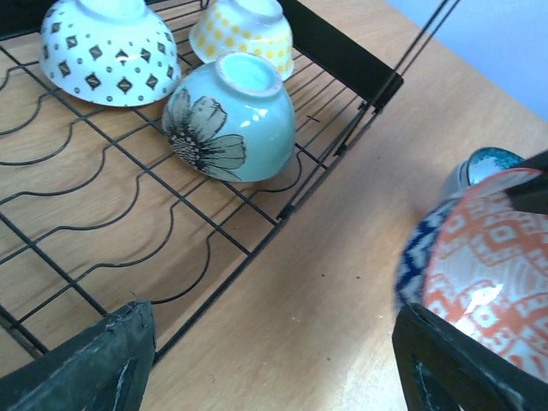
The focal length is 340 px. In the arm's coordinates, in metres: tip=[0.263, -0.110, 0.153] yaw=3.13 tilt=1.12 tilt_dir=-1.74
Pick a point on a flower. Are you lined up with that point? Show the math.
Flower: pixel (191, 128)
Going straight down, the gripper lands at: (200, 391)
Error right in the image: about -0.039 m
Error up in the image: about 0.167 m
Image right, in the arm's axes = (cos(yaw), sin(yaw)) = (cos(3.13), sin(3.13)) = (-1.000, 0.012)
Image up, in the arm's axes = (-sin(yaw), cos(yaw)) = (-0.012, -1.000)
Move = error right * image right + error up * image up = -0.039 * (-1.000, 0.012) + 0.167 * (-0.012, -1.000) = (0.037, -0.167) m
Target = tip + move = (0.263, -0.110) + (0.037, -0.167) = (0.300, -0.277) m
Length of the move = sqrt(0.037^2 + (-0.167)^2) = 0.171 m
Lined up (within 0.02 m)? 0.171 >= 0.02, so no
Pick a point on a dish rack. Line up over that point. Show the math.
Dish rack: pixel (109, 223)
Going straight down, the gripper lands at: (200, 391)
Error right in the image: about -0.082 m
Error up in the image: about 0.101 m
Image right, in the arm's axes = (cos(yaw), sin(yaw)) = (cos(3.13), sin(3.13)) = (-1.000, 0.012)
Image up, in the arm's axes = (-sin(yaw), cos(yaw)) = (-0.012, -1.000)
Move = error right * image right + error up * image up = -0.082 * (-1.000, 0.012) + 0.101 * (-0.012, -1.000) = (0.081, -0.102) m
Target = tip + move = (0.263, -0.110) + (0.081, -0.102) = (0.344, -0.212) m
Length of the move = sqrt(0.081^2 + (-0.102)^2) = 0.130 m
Lined up before the move (within 0.02 m)? 0.130 >= 0.02, so no
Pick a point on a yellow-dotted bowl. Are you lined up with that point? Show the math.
Yellow-dotted bowl: pixel (252, 26)
Going straight down, the gripper lands at: (200, 391)
Error right in the image: about -0.006 m, ignoring height (the point only appears right of the landing spot because of the viewpoint)
Error up in the image: about 0.304 m
Image right, in the arm's axes = (cos(yaw), sin(yaw)) = (cos(3.13), sin(3.13)) = (-1.000, 0.012)
Image up, in the arm's axes = (-sin(yaw), cos(yaw)) = (-0.012, -1.000)
Move = error right * image right + error up * image up = -0.006 * (-1.000, 0.012) + 0.304 * (-0.012, -1.000) = (0.002, -0.304) m
Target = tip + move = (0.263, -0.110) + (0.002, -0.304) = (0.265, -0.414) m
Length of the move = sqrt(0.002^2 + (-0.304)^2) = 0.304 m
Lined up (within 0.02 m)? 0.304 >= 0.02, so no
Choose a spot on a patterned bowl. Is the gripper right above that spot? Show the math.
Patterned bowl: pixel (109, 50)
Going straight down, the gripper lands at: (200, 391)
Error right in the image: about -0.110 m
Error up in the image: about 0.211 m
Image right, in the arm's axes = (cos(yaw), sin(yaw)) = (cos(3.13), sin(3.13)) = (-1.000, 0.012)
Image up, in the arm's axes = (-sin(yaw), cos(yaw)) = (-0.012, -1.000)
Move = error right * image right + error up * image up = -0.110 * (-1.000, 0.012) + 0.211 * (-0.012, -1.000) = (0.107, -0.212) m
Target = tip + move = (0.263, -0.110) + (0.107, -0.212) = (0.370, -0.322) m
Length of the move = sqrt(0.107^2 + (-0.212)^2) = 0.237 m
Lined up (within 0.02 m)? 0.237 >= 0.02, so no
